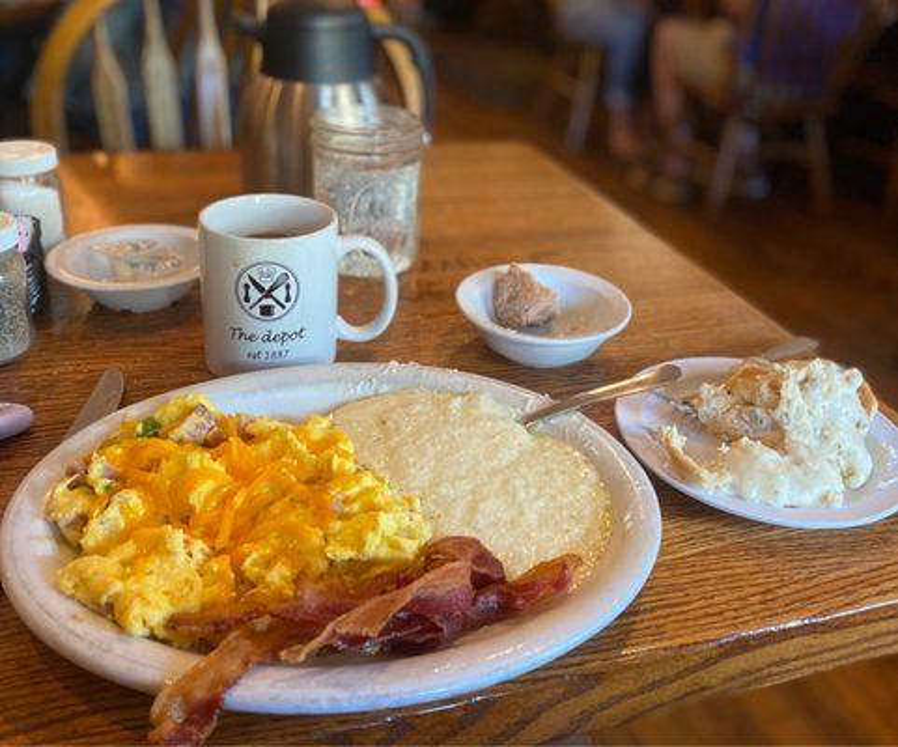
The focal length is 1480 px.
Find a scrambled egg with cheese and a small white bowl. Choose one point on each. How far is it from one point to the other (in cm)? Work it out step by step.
Scrambled egg with cheese: at (223, 516), depth ≈ 68.7 cm
Small white bowl: at (572, 299), depth ≈ 92.7 cm
Offset across the image ≈ 21.4 cm
Depth offset = 92.7 − 68.7 = 24.0 cm
Total distance = √(offset across the image² + depth offset²) = √(21.4² + 24.0²) = 32.2 cm
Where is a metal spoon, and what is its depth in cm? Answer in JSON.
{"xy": [607, 393], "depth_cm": 79.7}
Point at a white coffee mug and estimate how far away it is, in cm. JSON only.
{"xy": [279, 282], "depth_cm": 80.2}
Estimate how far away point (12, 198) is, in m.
0.90
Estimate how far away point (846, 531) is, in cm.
74.5
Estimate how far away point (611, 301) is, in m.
0.91
